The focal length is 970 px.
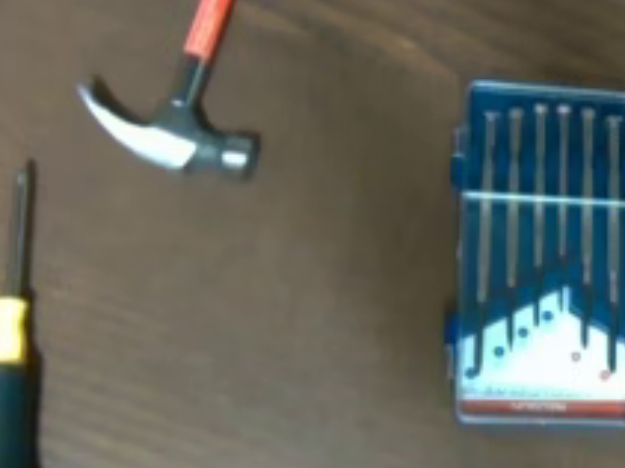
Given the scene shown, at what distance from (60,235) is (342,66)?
0.398 feet

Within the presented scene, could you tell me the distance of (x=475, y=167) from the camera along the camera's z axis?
36.6 centimetres

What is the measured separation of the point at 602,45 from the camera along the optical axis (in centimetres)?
38.9

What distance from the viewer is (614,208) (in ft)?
1.167

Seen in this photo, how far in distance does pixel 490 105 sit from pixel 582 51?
0.051m

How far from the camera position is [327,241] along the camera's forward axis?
374 mm

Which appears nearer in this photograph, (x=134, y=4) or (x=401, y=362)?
(x=401, y=362)

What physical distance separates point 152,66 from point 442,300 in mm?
141

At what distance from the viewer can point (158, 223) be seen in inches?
14.96

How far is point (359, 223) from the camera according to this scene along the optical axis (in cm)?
37.5

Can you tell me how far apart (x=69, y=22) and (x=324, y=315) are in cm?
14.8

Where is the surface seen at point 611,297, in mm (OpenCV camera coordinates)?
(112, 23, 351)

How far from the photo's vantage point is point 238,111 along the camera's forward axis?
15.34 inches

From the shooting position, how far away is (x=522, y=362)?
0.351 m

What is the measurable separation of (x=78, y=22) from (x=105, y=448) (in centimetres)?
16.2

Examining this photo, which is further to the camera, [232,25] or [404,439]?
[232,25]

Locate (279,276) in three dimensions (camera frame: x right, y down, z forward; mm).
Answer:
(-10, 16, 371)

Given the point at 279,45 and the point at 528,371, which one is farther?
the point at 279,45

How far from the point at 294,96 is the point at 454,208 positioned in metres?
0.075

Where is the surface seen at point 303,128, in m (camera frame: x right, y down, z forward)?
(-0.001, -0.040, 0.386)

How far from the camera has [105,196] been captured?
1.259ft
